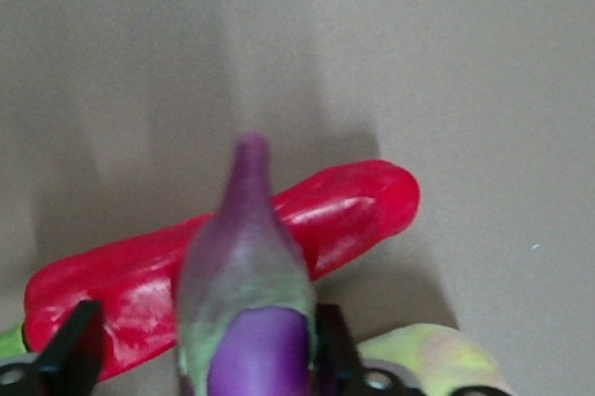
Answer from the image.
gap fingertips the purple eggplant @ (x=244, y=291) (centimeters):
5
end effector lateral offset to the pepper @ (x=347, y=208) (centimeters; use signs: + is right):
+4
